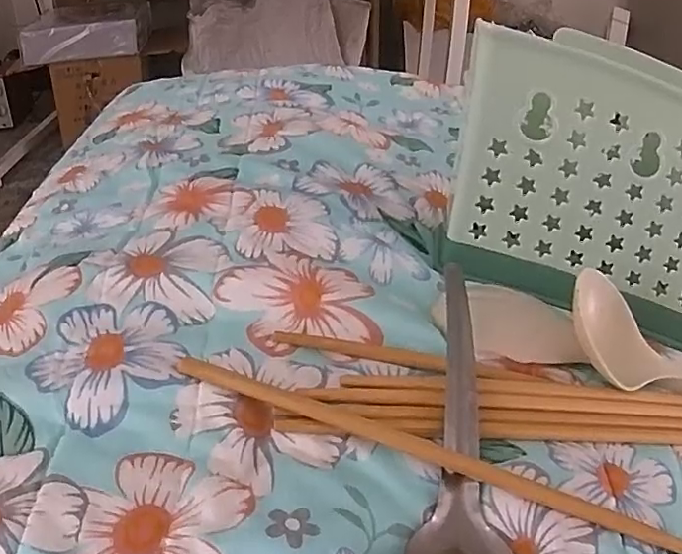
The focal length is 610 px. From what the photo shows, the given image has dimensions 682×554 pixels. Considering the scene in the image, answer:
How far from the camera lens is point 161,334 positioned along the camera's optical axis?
0.814 feet

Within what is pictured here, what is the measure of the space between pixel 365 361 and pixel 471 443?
0.06 meters

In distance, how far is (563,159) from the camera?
0.29 meters

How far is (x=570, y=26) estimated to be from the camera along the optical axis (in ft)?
7.01

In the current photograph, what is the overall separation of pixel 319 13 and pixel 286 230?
1.50 m

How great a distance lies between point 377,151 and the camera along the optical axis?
41.3cm

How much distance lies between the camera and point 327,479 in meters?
0.20

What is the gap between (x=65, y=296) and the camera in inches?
9.92

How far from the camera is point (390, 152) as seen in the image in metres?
0.42

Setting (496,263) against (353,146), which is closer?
(496,263)

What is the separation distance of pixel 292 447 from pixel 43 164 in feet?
5.05

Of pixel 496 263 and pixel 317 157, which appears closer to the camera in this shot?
pixel 496 263

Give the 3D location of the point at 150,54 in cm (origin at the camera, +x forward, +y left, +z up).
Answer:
(140.2, 42.3, 57.2)

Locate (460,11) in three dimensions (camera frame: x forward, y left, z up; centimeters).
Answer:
(113.0, -26.7, 53.7)

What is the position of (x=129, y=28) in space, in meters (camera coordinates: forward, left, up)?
(1.305, 0.443, 0.613)

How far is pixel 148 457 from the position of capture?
0.656ft

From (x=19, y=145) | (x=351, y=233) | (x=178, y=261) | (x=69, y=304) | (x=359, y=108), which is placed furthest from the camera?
(x=19, y=145)

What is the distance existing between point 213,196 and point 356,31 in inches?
59.39

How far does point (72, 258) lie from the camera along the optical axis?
10.89 inches

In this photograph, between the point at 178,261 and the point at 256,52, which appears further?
the point at 256,52

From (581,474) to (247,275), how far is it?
0.554 feet

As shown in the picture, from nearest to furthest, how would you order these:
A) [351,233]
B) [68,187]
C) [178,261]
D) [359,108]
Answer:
1. [178,261]
2. [351,233]
3. [68,187]
4. [359,108]

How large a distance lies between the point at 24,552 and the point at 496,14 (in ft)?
7.76
